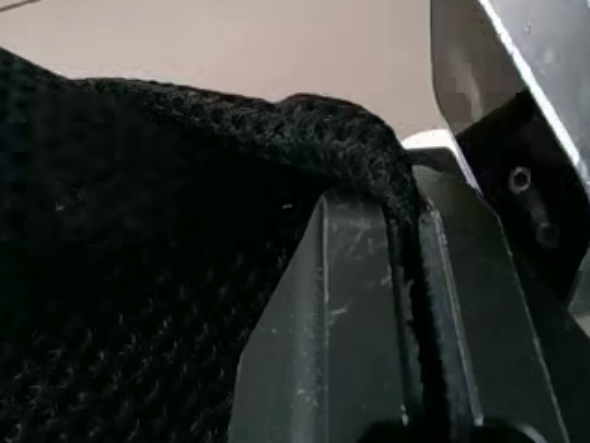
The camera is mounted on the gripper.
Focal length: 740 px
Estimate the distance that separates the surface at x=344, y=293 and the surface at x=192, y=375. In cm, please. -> 4.7 cm
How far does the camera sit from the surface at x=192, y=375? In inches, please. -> 4.2 in
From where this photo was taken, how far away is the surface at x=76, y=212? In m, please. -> 0.099 m
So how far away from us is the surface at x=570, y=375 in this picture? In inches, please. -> 2.4 in
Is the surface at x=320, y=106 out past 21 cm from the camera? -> no
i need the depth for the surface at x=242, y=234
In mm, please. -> 106 mm
